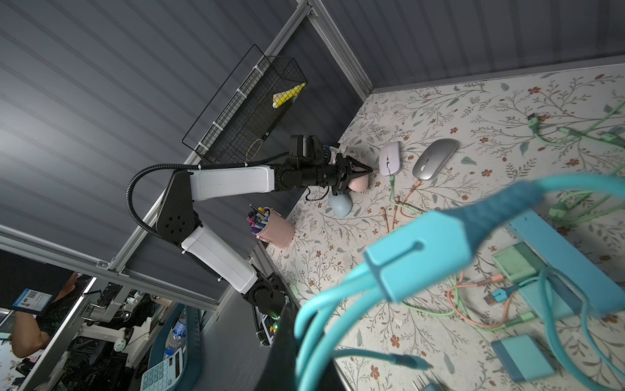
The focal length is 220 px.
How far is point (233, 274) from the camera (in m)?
0.494
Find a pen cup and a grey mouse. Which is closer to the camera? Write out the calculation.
Pen cup: at (276, 234), depth ≈ 71.4 cm
Grey mouse: at (437, 153), depth ≈ 50.7 cm
Depths: 50.7 < 71.4
Closer to the camera: grey mouse
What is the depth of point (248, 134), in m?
0.737
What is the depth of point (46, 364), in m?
0.670
